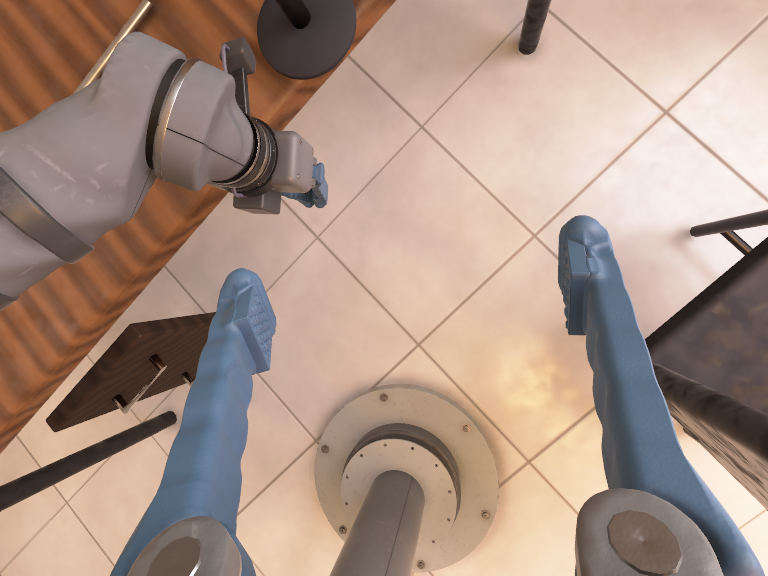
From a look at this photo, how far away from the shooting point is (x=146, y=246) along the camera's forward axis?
51.9cm

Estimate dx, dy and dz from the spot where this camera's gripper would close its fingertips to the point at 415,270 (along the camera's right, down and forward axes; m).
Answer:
(0.083, -0.046, 1.016)

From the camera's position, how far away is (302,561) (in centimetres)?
128.9

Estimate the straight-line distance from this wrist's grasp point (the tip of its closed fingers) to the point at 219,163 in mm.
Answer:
194

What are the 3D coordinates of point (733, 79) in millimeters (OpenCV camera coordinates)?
(880, -525, 1018)

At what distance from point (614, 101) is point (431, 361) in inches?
33.94

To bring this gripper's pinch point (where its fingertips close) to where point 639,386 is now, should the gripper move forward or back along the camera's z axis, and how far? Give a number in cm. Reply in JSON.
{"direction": "back", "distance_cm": 8.8}

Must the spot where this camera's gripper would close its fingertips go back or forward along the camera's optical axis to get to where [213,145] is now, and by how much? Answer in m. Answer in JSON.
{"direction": "forward", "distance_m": 0.098}

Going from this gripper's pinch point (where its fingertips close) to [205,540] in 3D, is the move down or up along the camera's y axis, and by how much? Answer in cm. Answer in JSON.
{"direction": "down", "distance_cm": 5.1}

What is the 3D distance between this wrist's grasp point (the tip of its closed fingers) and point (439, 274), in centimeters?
101.4

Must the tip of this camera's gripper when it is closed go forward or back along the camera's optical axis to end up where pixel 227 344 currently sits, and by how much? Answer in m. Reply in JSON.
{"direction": "back", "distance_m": 0.041}

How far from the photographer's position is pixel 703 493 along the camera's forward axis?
0.07 m

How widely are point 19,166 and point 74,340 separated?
1.393 feet

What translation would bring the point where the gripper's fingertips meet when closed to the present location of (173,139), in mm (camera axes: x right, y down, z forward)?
(-137, -84, 68)

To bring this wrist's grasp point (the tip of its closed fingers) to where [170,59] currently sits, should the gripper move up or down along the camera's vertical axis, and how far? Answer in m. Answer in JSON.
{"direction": "up", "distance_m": 0.133}

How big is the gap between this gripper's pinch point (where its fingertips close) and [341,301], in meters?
1.07

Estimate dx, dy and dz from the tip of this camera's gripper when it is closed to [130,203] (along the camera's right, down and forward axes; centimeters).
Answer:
(-17.3, -4.9, 8.4)

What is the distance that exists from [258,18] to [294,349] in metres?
0.96

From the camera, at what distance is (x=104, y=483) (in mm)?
1435

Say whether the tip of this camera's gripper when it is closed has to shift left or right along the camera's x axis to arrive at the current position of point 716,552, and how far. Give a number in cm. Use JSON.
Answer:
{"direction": "right", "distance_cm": 4.0}
